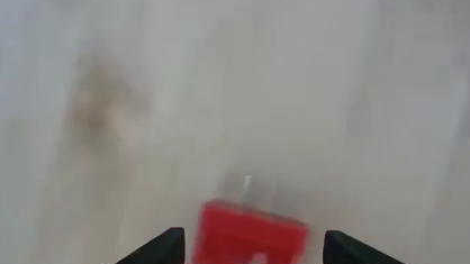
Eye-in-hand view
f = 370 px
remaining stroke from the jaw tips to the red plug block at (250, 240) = 3.9 cm.
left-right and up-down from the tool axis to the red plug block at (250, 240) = Right: 0.3 cm, down: 2.1 cm.
